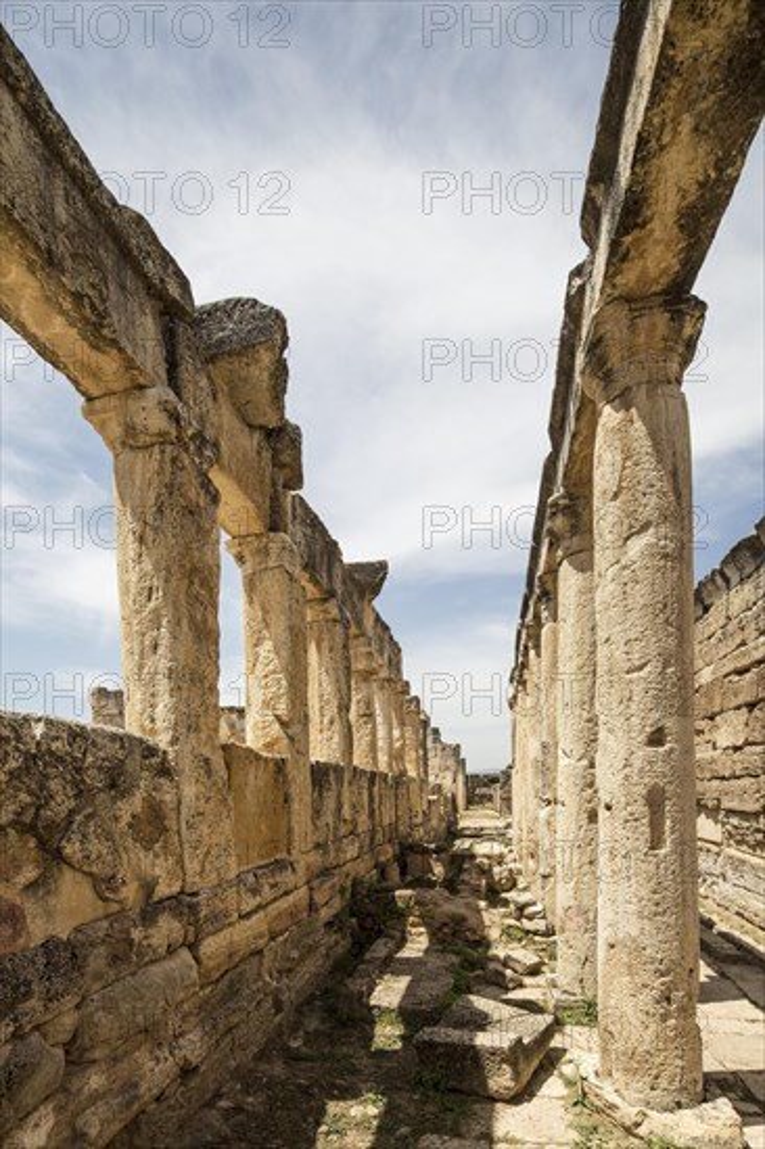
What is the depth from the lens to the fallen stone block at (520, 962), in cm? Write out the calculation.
Opposite edges: (502, 952), (541, 972)
Physical size parallel to the image plane: about 37.4 cm
Size in the image = sqrt((541 - 502)^2 + (972 - 952)^2) = 44 px
Focal length: about 800 px
Distance = focal length * physical size / size in the image = 800 * 37.4 / 44 = 680.0 cm
